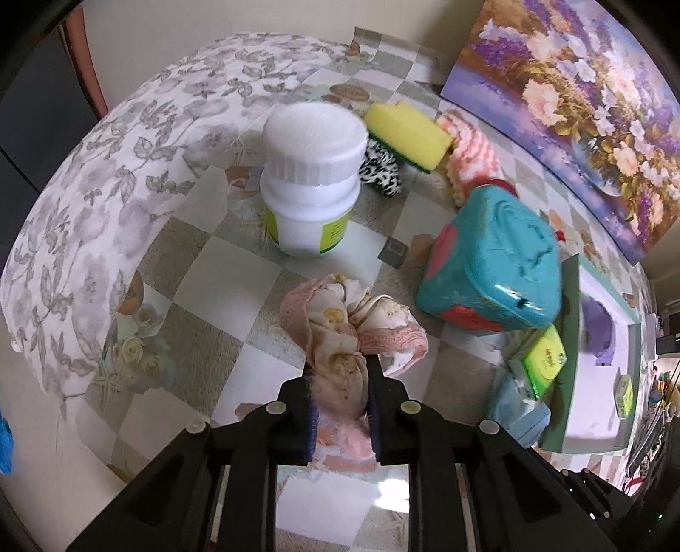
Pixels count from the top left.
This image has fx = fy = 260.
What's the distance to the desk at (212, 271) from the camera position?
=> 18.0 centimeters.
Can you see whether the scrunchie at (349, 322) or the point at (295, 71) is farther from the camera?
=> The point at (295, 71).
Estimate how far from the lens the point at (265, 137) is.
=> 10.0 centimeters.
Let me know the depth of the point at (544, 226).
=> 13.2 centimeters.
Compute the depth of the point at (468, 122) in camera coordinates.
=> 23.9 centimeters.
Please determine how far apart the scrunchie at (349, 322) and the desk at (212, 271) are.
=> 12.1 centimeters.
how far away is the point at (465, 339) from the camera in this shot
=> 19.5 centimeters.
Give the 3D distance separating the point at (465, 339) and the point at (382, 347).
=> 11.5 centimeters.
